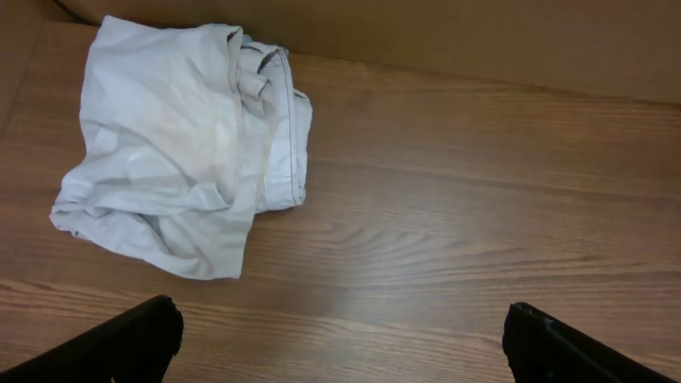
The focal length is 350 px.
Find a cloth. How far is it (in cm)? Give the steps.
Pixel: (197, 113)
Opposite edges: (162, 268), (220, 25)
Size in the image = √((220 − 162)² + (268 − 25)²) = 250 px
True size ≈ 28.5 cm
Depth = focal length × true size ÷ size in the image = 350 × 28.5 ÷ 250 = 39.9 cm
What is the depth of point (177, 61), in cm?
39.3
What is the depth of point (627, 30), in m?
0.393
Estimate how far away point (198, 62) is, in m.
0.391
